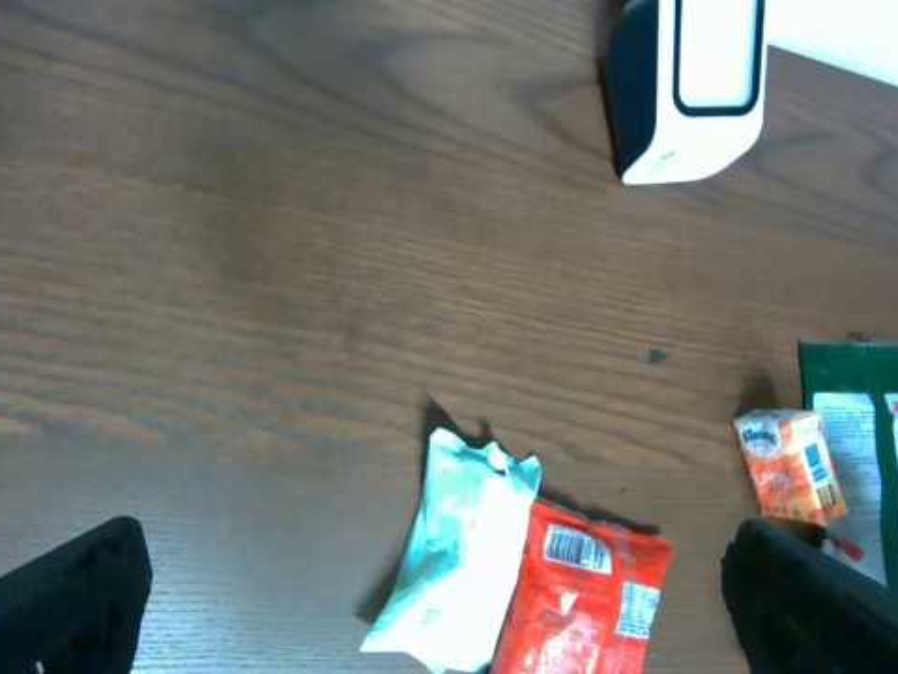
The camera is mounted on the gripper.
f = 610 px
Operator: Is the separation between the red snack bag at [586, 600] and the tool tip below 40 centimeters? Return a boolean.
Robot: true
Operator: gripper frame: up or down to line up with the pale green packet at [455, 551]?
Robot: down
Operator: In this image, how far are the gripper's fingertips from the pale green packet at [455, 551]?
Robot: 25.8 centimeters
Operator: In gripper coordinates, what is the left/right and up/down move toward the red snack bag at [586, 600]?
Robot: right 9.1 centimeters, then down 22.2 centimeters
